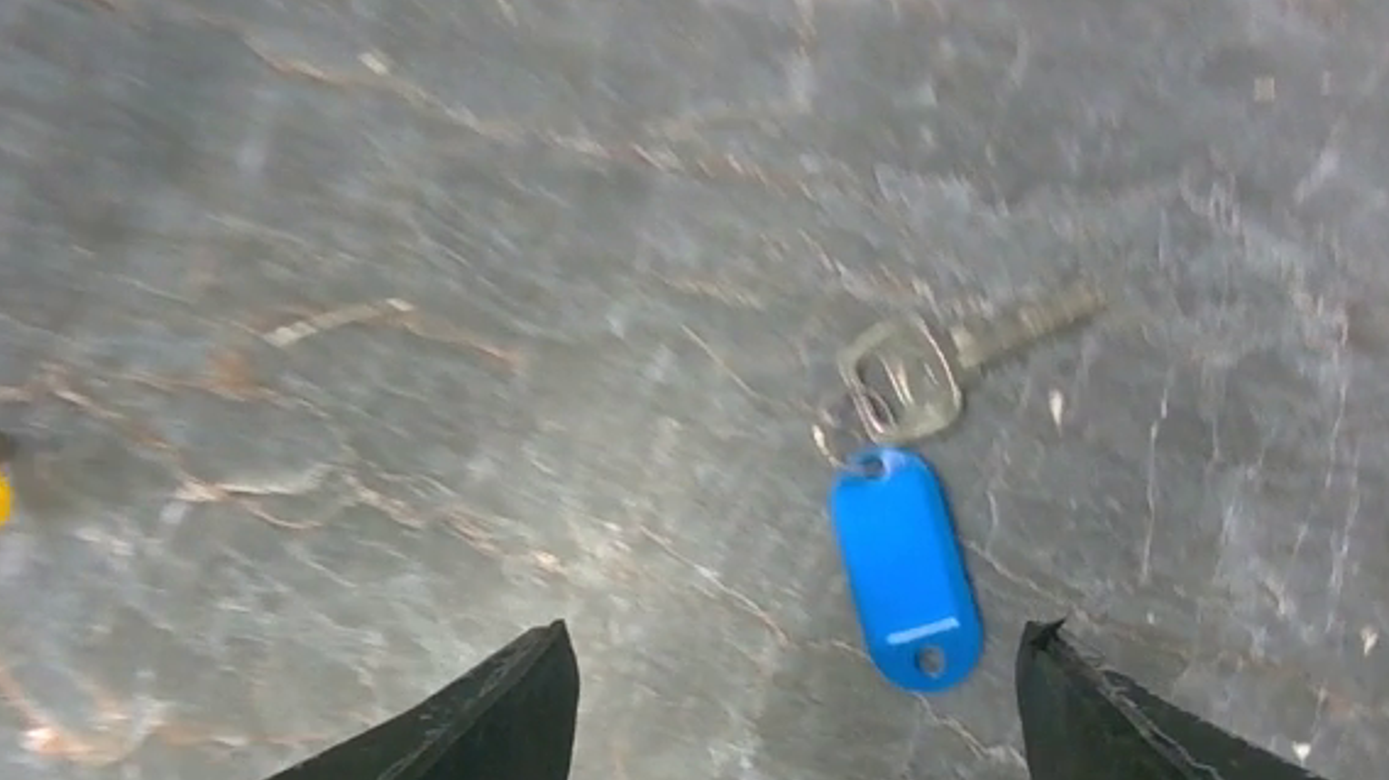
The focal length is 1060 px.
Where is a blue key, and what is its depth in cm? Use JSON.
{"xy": [893, 531], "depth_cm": 20.7}
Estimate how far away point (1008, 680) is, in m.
0.21
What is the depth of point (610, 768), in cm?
21.6
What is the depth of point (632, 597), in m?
0.22
